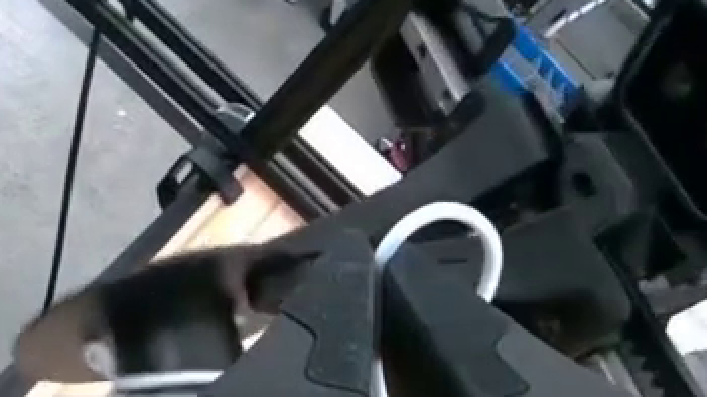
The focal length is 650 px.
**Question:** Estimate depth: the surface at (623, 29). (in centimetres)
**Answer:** 488.2

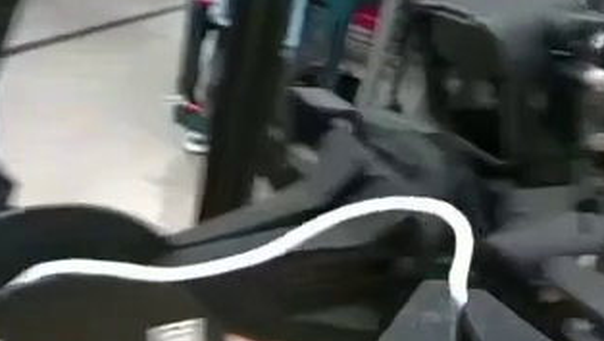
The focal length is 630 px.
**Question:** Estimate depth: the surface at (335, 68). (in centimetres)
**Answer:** 231.2

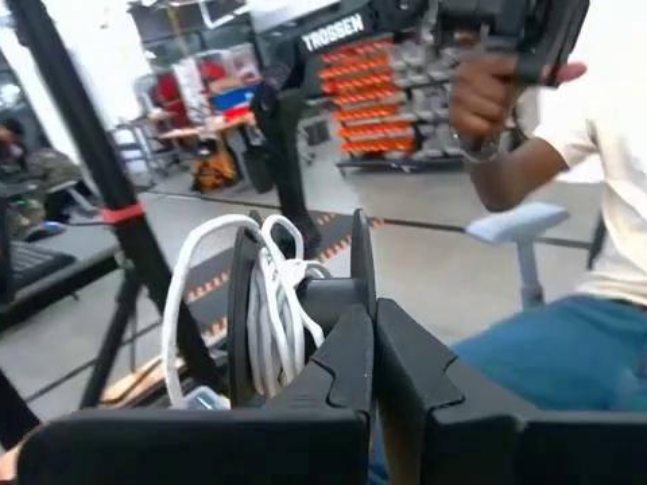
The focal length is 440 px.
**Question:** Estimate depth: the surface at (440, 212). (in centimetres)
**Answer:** 294.9

